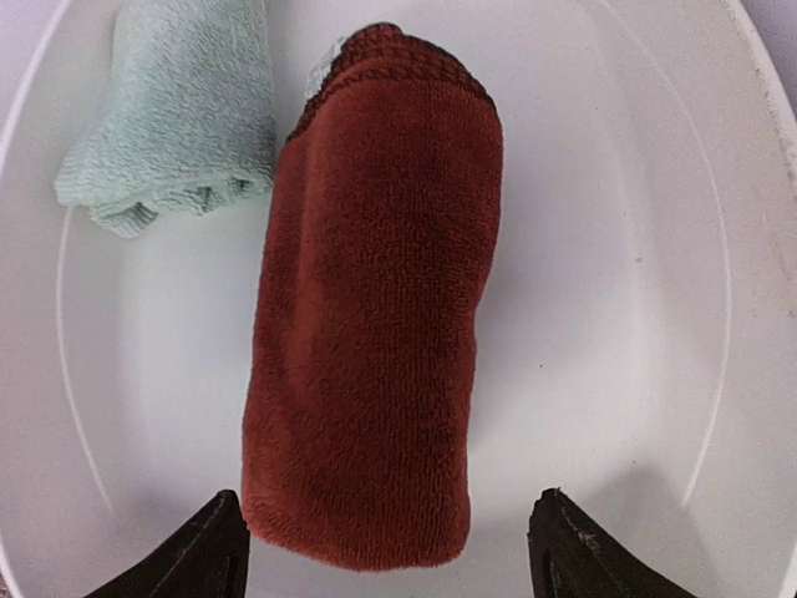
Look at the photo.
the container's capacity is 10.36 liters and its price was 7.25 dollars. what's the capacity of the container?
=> its capacity is 10.36 liters.
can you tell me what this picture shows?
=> a dark red rolled cloth and a pale mint folded cloth sit in a white tub, with two black gripper fingertips poking in at the bottom.
The gripper needs to line up with the tub at x=648, y=312; what side-to-side move does that take? No need to be exact.
=> 11 centimeters right
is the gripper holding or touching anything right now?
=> no, nothing
What is the full left/right, up/down, forward/back move of the jaws toward the rolled maroon towel at x=374, y=312? No need to be exact.
=> 0 centimeters left, then 4 centimeters up, then 3 centimeters forward
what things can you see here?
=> there's a dark red rolled cloth, a pale mint cloth, a white tub and two black gripper fingertips.
